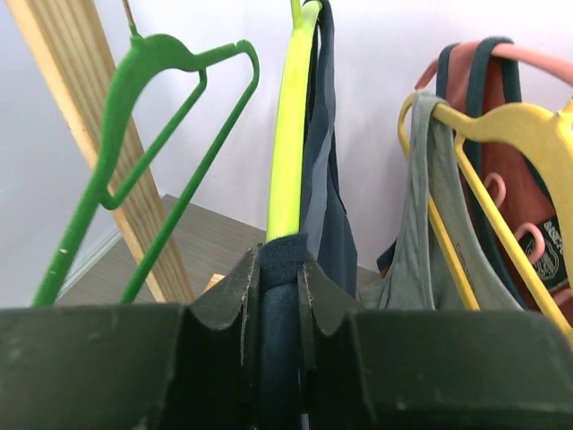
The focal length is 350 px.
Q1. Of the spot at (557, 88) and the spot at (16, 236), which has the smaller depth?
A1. The spot at (557, 88)

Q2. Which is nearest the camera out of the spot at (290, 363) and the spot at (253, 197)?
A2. The spot at (290, 363)

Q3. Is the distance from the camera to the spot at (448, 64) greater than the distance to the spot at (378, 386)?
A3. Yes

